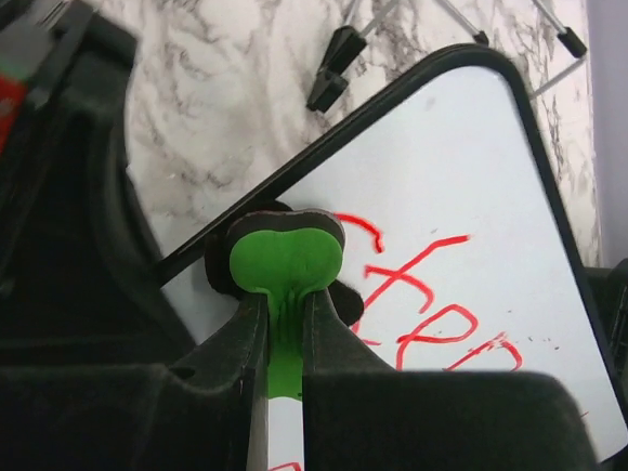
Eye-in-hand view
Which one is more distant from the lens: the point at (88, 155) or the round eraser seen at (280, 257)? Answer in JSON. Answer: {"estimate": "round eraser seen at (280, 257)"}
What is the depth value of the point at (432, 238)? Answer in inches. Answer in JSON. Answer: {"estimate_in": 6.4}
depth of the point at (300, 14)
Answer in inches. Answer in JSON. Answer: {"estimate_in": 13.2}
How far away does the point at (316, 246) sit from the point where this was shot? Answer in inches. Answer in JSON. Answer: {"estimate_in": 4.9}
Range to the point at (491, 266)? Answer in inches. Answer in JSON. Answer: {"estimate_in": 7.0}
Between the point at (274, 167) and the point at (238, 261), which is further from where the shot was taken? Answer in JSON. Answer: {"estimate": "point at (274, 167)"}
